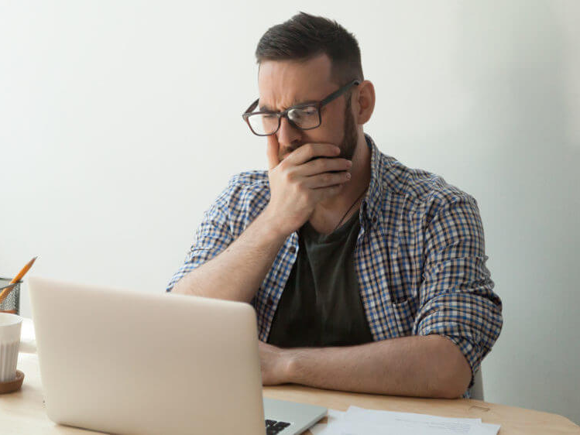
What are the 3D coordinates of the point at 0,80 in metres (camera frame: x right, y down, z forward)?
(-1.10, -0.52, 2.74)

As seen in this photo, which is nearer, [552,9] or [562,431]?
[562,431]

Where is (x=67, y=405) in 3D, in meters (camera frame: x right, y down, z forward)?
(-0.34, 0.29, 1.11)

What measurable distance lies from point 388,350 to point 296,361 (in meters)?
0.18

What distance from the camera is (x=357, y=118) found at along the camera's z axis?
178 centimetres

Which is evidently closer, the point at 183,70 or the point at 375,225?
the point at 375,225

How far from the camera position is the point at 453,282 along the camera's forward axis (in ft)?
5.00

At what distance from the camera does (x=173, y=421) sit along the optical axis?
103cm

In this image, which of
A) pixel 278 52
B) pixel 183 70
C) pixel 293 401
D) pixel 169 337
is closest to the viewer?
pixel 169 337

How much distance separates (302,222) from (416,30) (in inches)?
29.3

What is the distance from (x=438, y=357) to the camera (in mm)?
1380

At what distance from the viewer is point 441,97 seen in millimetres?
2014

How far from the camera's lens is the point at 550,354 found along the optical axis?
6.37 feet

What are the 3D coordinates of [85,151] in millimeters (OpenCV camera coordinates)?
(-745, -241, 2619)

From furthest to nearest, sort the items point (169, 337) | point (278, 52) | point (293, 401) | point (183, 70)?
point (183, 70) > point (278, 52) > point (293, 401) > point (169, 337)

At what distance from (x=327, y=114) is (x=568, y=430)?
0.87 meters

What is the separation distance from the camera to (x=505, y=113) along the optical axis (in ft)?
6.35

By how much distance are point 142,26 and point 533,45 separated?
1.31 m

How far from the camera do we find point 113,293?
1.01 meters

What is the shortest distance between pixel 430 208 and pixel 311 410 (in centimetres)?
64

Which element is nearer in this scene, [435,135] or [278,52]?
[278,52]

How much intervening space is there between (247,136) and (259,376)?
1436 mm

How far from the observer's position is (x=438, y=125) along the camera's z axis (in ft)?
6.66
